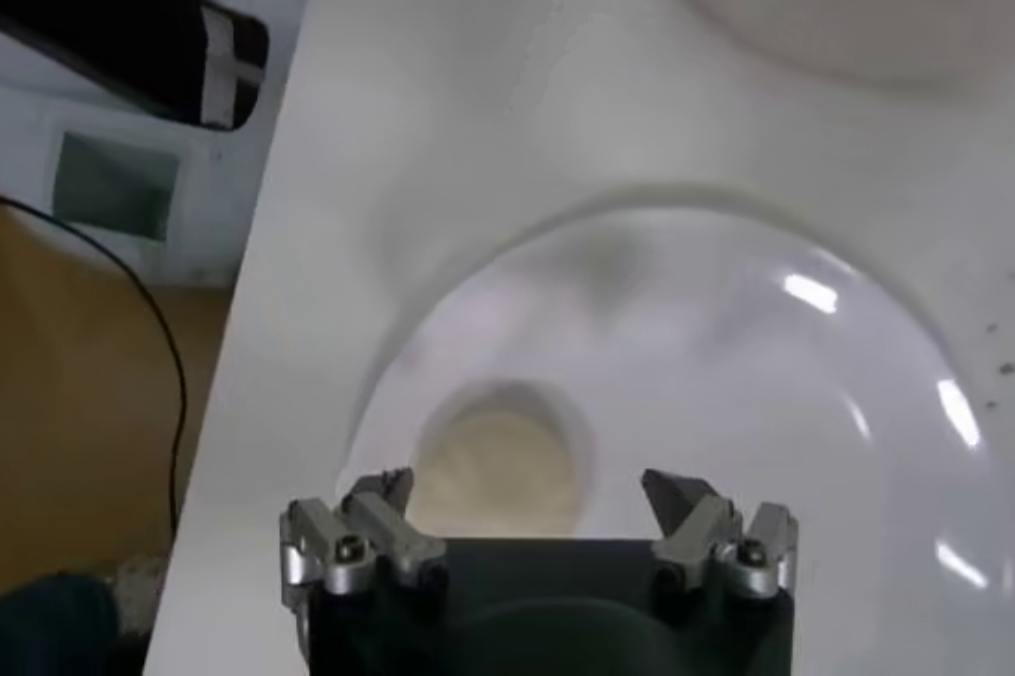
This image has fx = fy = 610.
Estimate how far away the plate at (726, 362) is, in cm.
30.6
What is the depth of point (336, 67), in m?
0.33
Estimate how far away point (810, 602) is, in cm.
30.3
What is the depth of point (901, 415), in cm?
30.4
